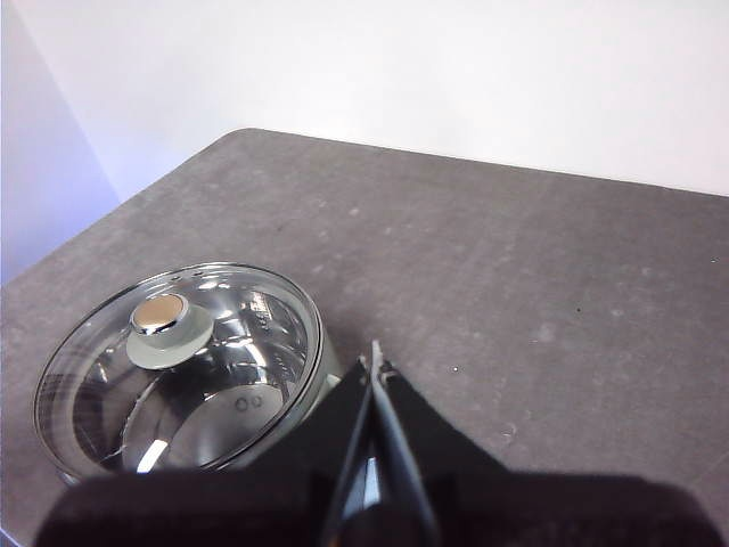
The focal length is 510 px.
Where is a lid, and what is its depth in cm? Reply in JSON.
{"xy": [228, 307], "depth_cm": 53.6}
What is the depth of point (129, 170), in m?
1.49
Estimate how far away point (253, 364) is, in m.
0.57
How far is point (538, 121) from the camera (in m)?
0.79
